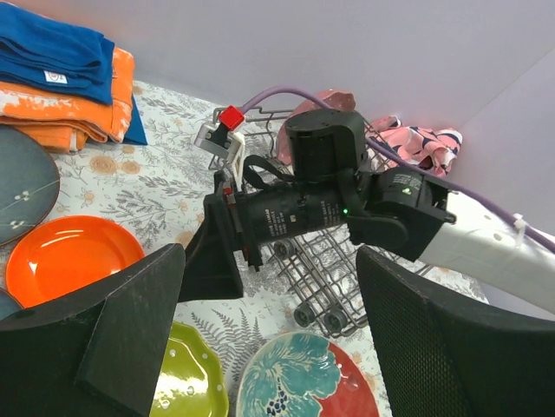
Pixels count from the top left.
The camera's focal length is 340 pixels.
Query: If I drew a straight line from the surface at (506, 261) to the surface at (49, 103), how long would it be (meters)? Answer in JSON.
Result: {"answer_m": 0.58}
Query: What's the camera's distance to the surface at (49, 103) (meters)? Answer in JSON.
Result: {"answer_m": 0.48}
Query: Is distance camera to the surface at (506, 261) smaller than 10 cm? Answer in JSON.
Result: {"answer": false}
